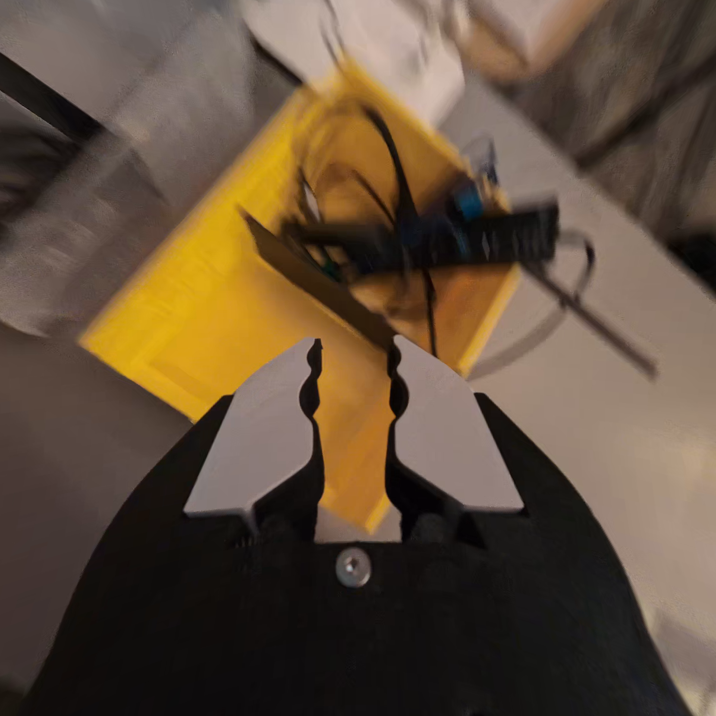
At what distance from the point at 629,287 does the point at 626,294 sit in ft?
0.040

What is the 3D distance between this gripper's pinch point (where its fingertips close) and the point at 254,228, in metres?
0.156

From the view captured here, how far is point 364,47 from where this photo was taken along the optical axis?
34.0 cm

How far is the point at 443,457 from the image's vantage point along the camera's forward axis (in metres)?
0.074

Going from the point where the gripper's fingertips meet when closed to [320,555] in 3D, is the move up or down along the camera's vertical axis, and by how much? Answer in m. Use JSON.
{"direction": "down", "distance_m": 0.041}

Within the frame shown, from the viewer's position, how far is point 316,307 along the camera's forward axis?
0.315 metres

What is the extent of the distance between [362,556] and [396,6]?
55.0 cm

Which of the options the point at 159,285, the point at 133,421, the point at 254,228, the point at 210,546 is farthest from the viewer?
the point at 133,421

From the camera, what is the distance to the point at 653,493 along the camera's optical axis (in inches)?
15.36

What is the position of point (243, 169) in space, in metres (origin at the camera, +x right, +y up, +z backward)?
(-0.079, 0.130, -0.208)

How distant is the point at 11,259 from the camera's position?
0.179 metres

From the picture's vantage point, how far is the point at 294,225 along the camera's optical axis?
282mm

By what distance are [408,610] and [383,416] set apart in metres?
0.248

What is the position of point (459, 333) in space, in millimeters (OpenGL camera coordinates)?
(90, 22, -265)

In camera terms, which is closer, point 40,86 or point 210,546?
point 210,546

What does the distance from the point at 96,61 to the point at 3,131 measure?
0.109 m

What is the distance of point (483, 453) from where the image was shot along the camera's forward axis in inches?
2.95

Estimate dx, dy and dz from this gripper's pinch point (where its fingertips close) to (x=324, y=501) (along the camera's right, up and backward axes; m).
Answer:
(-0.026, -0.127, -0.105)

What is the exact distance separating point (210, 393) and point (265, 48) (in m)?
0.372

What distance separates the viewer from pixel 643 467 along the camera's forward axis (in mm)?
392

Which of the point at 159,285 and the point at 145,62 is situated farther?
the point at 145,62

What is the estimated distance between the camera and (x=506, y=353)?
1.188 feet

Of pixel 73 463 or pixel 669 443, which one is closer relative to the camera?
pixel 73 463

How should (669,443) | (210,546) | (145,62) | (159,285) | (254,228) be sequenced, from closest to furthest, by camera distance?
(210,546) < (159,285) < (254,228) < (145,62) < (669,443)

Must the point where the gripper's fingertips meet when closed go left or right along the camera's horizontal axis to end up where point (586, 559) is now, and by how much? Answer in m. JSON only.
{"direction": "right", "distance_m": 0.043}

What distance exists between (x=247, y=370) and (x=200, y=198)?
177mm

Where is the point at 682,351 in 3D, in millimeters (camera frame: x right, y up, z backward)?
(464, 9, -429)
